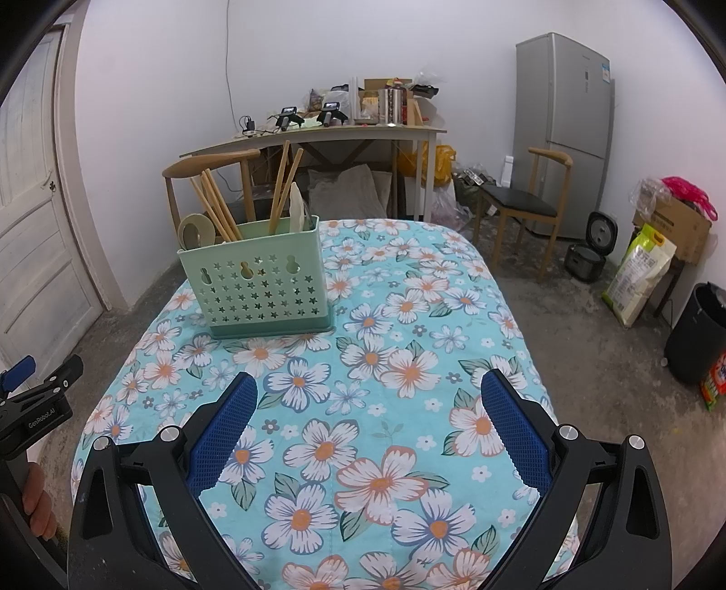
Depth of the spot at pixel (386, 85) from the viewer in m? Answer: 1.65 meters
How do the floral tablecloth at (386, 363) and the spot at pixel (414, 111) compare, which is closer to the camera? Answer: the floral tablecloth at (386, 363)
Please report the distance between the lens and the spot at pixel (584, 184). I need it in m. Answer: 1.50 meters
How much distance lies between the floral tablecloth at (386, 363) and the spot at pixel (386, 85), point to point in m? Answer: 2.15 meters
Quick one: how much further out is the spot at pixel (465, 280) than the spot at pixel (259, 506) in m? Answer: 0.26 meters
What distance separates the spot at pixel (566, 259) from the camera in m? Answer: 1.43 meters
